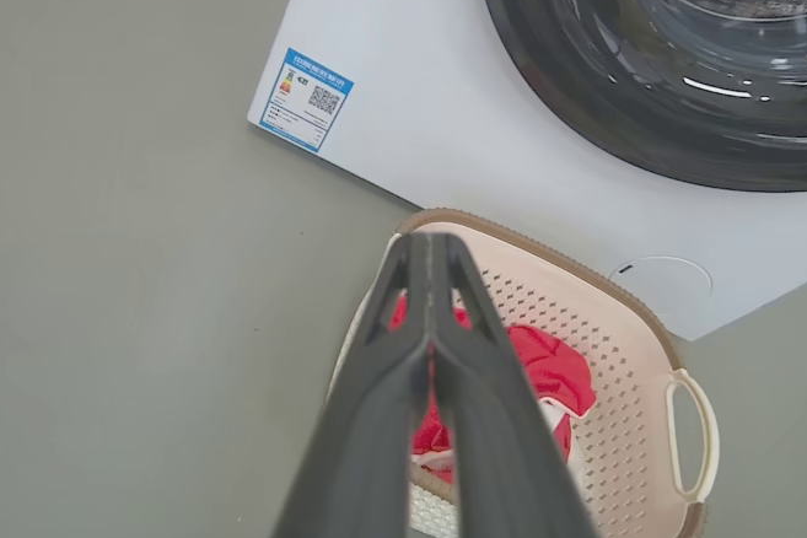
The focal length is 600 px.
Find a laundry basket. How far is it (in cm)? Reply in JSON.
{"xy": [553, 297], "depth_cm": 60.1}
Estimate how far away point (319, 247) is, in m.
0.654
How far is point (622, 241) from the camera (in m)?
0.690
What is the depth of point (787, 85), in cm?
52.2
